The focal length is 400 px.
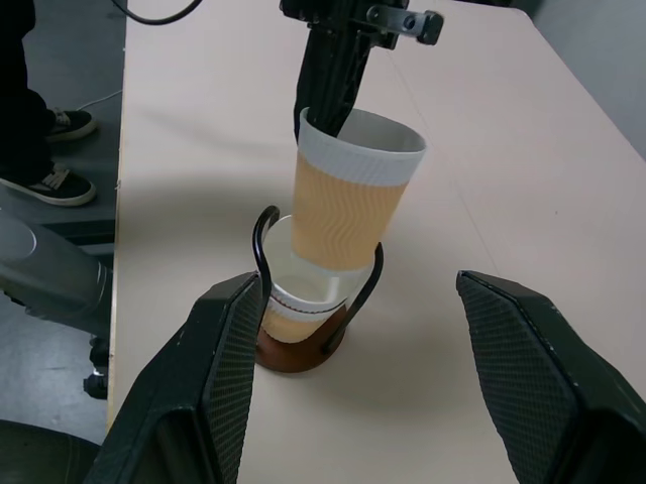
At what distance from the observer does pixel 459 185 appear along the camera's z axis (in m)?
0.506

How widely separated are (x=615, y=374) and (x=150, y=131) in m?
0.469

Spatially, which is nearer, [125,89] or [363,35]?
[363,35]

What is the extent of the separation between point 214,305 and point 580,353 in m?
0.065

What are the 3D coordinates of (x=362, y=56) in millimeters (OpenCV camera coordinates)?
(24, -98, 209)

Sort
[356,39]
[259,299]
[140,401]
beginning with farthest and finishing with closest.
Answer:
1. [356,39]
2. [259,299]
3. [140,401]

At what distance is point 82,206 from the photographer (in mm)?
1159

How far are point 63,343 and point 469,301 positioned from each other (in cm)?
111.3

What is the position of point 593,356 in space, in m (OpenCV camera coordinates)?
(0.045, 0.019, 0.065)

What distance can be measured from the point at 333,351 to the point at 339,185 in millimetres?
184

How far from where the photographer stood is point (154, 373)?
6.4 cm

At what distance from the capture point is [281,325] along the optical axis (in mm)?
289

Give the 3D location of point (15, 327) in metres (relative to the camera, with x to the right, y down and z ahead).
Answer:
(-0.734, 0.207, 0.955)

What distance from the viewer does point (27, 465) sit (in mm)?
410

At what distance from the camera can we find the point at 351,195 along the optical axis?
0.207 meters

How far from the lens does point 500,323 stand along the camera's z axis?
82 millimetres

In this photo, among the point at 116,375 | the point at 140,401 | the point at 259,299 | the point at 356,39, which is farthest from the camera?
the point at 116,375

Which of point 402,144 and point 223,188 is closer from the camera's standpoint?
point 402,144

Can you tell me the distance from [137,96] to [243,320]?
470 mm

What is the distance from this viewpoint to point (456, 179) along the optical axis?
509mm

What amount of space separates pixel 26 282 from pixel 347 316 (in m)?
0.371

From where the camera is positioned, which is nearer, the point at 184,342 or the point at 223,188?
the point at 184,342

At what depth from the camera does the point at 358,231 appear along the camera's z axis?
0.741ft
